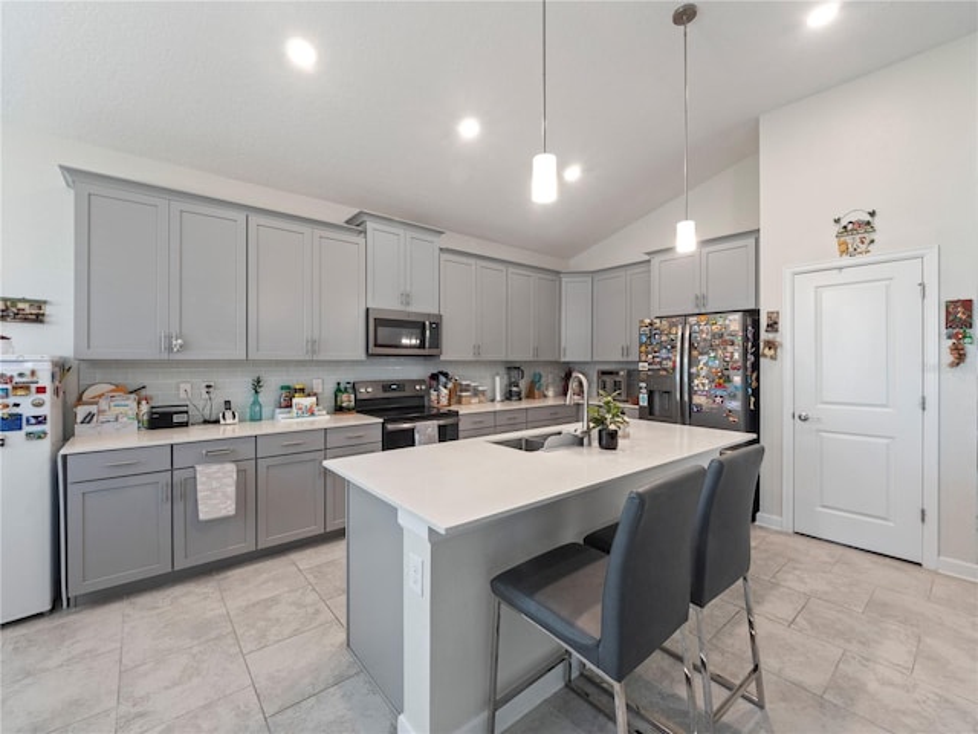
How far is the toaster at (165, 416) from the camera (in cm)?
280.8
